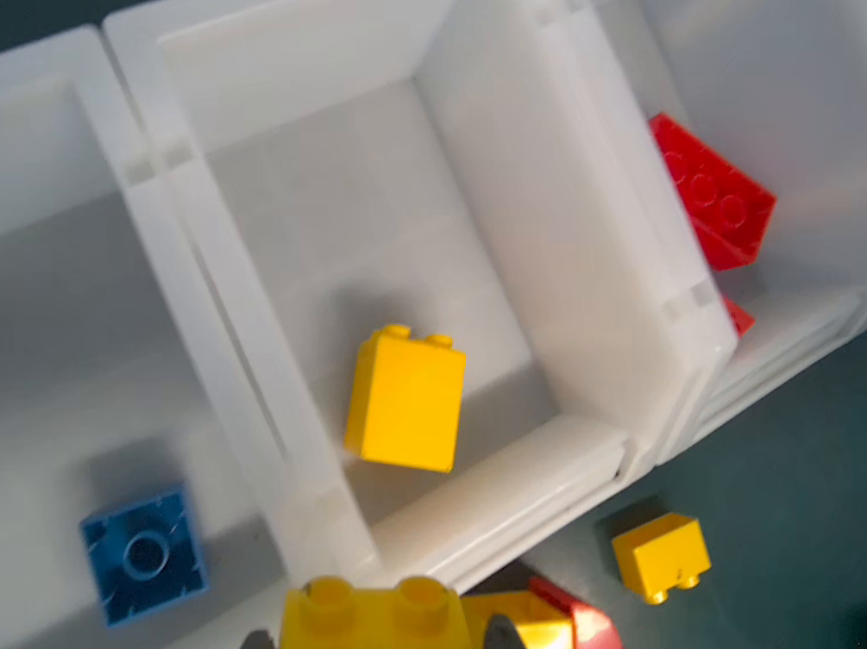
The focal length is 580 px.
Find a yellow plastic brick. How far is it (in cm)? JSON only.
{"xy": [662, 556], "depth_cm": 23.2}
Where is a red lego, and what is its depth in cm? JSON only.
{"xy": [731, 204], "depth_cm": 24.5}
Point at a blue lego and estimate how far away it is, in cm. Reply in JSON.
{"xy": [138, 541], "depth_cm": 18.6}
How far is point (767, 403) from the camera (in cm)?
26.5
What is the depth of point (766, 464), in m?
0.262
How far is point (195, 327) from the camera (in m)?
0.139
